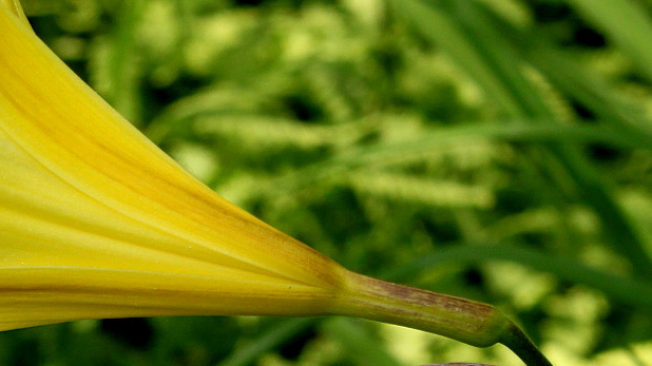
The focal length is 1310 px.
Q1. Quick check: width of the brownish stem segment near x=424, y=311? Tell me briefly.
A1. 0.5 cm, roughly.

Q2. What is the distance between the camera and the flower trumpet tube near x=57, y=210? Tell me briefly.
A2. The camera is 18.3 cm from the flower trumpet tube near x=57, y=210.

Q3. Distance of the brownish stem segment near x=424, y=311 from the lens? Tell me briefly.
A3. Its depth is about 17.1 cm.

